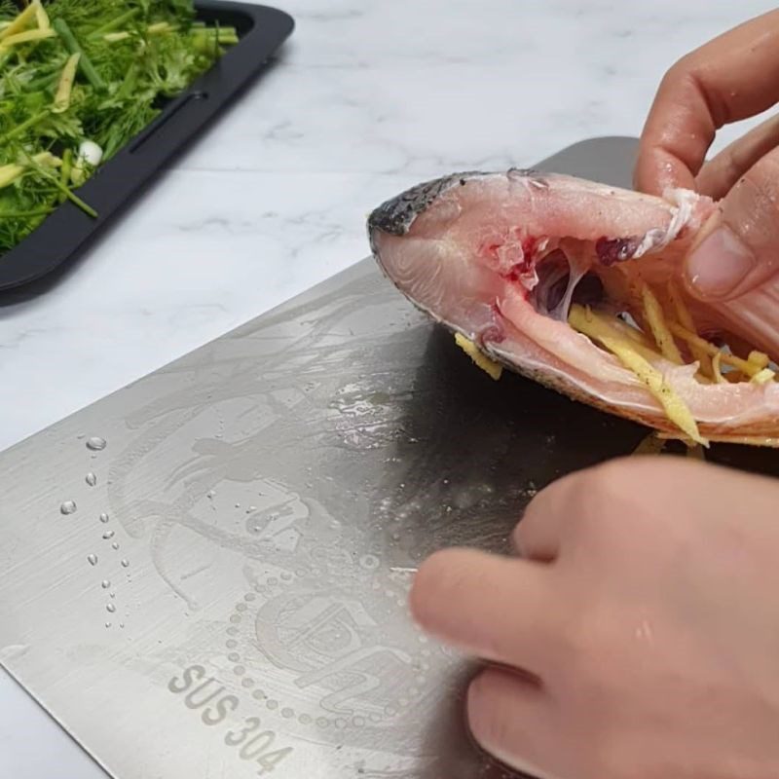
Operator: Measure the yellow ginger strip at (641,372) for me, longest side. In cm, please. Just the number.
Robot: 6.0
